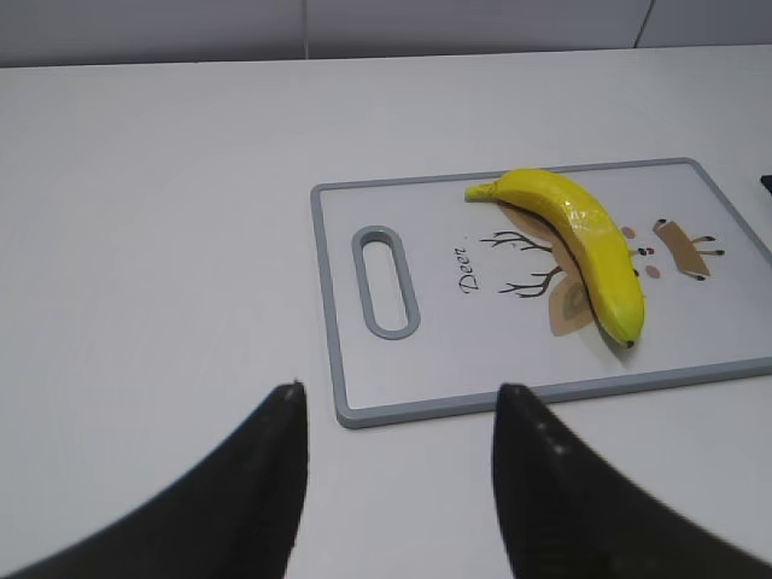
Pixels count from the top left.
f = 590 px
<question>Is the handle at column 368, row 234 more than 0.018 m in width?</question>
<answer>Yep</answer>
